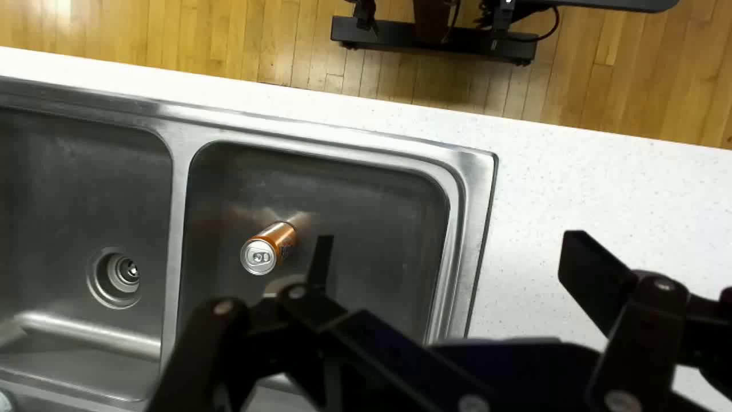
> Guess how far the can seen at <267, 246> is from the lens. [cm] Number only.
61.6
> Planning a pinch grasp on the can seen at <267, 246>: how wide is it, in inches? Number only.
2.3
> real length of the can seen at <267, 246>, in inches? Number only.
4.1
